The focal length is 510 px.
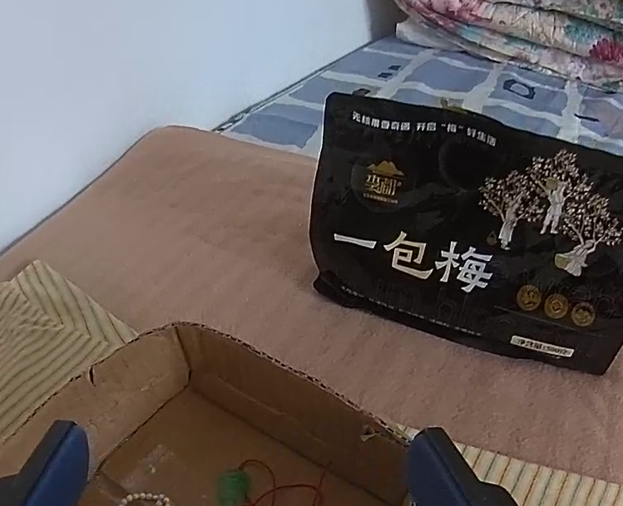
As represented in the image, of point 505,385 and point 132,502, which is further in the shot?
point 505,385

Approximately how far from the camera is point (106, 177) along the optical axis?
1.720 ft

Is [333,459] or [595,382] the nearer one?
[333,459]

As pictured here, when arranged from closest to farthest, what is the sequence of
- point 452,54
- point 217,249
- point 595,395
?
point 595,395 → point 217,249 → point 452,54

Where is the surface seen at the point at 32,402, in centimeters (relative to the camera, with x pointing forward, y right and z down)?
(29.4, -18.4, 9.9)

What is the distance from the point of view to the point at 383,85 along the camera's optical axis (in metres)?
0.805

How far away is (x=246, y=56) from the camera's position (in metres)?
0.709

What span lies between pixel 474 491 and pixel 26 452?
0.737ft

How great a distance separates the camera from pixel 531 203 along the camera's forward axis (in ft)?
0.984

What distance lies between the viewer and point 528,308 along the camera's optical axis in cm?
31.6

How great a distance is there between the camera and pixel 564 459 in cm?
27.1

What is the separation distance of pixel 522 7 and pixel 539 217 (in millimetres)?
777

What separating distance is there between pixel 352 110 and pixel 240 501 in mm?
248

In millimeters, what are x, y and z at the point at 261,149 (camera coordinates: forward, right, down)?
(563, -54, -115)

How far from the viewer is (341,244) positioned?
356 mm

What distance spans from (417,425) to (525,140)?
0.184m

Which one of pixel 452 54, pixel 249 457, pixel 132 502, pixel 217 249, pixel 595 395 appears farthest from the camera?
pixel 452 54

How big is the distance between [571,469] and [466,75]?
749 mm

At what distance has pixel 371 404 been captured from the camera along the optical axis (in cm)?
31.0

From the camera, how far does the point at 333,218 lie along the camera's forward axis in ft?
1.152

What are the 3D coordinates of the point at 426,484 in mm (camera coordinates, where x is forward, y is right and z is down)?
(101, 26, 49)

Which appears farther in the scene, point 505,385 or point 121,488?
point 505,385

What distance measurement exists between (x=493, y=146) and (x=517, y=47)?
0.765 meters
